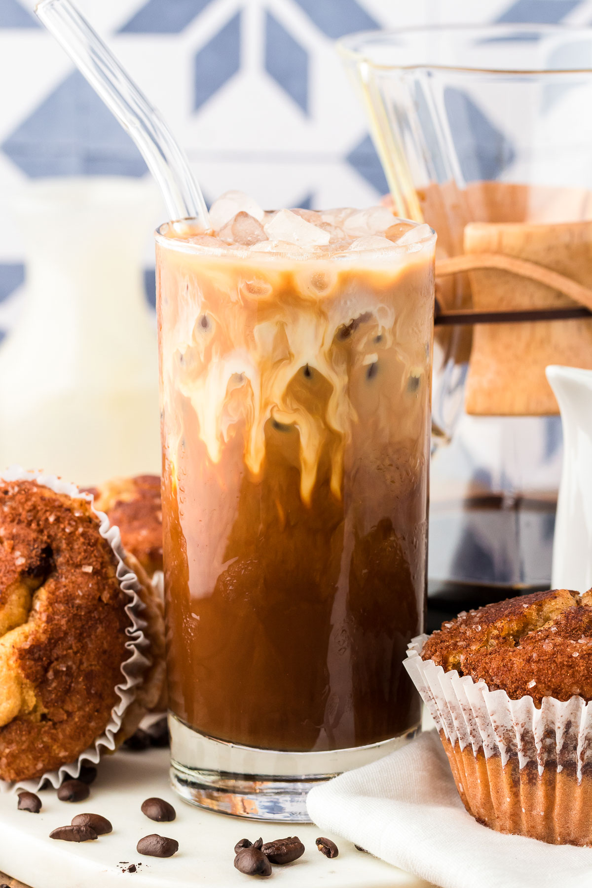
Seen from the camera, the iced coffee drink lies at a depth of 40.5 cm.
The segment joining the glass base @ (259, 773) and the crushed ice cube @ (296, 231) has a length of 13.0 cm.
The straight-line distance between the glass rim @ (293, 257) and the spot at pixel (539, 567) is 15.9 cm.
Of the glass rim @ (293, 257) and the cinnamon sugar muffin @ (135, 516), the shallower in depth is the glass rim.
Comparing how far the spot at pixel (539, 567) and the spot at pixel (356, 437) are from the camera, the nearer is the spot at pixel (356, 437).
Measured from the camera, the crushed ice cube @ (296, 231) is 40.7 cm away.
